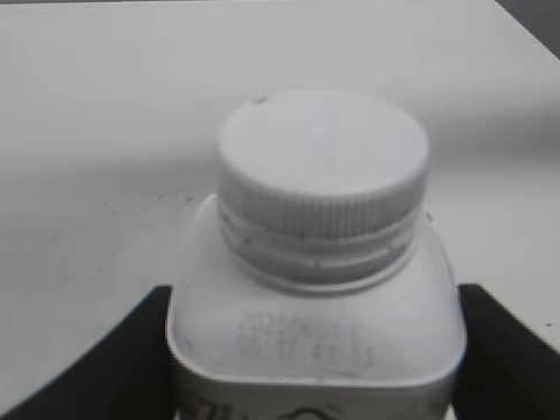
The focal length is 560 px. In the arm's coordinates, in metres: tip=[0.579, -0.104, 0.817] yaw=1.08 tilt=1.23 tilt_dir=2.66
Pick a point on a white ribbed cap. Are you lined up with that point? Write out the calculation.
White ribbed cap: at (322, 186)
Spot straight below the gripper: (316, 330)
Gap right in the image ≈ 0.002 m
Gap up in the image ≈ -0.001 m
Image right, in the arm's axes = (cos(yaw), sin(yaw)) = (cos(1.08), sin(1.08)) = (0.471, 0.882)
Image up, in the arm's axes = (-sin(yaw), cos(yaw)) = (-0.882, 0.471)
Move = gap right × image right + gap up × image up = 0.002 × (0.471, 0.882) + (-0.001) × (-0.882, 0.471) = (0.002, 0.001) m
Target = tip + move = (0.579, -0.104) + (0.002, 0.001) = (0.581, -0.103) m
Distance to move = √(0.002² + 0.001²) = 0.002 m
Lined up (within 0.02 m)? 0.002 < 0.02, so yes
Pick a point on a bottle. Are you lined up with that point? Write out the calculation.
Bottle: at (318, 334)
Spot straight below the gripper: (316, 330)
Gap right in the image ≈ 0.001 m
Gap up in the image ≈ -0.014 m
Image right, in the arm's axes = (cos(yaw), sin(yaw)) = (cos(1.08), sin(1.08)) = (0.471, 0.882)
Image up, in the arm's axes = (-sin(yaw), cos(yaw)) = (-0.882, 0.471)
Move = gap right × image right + gap up × image up = 0.001 × (0.471, 0.882) + (-0.014) × (-0.882, 0.471) = (0.013, -0.006) m
Target = tip + move = (0.579, -0.104) + (0.013, -0.006) = (0.592, -0.110) m
Distance to move = √(0.013² + (-0.006)²) = 0.014 m
Lined up (within 0.02 m)? 0.014 < 0.02, so yes
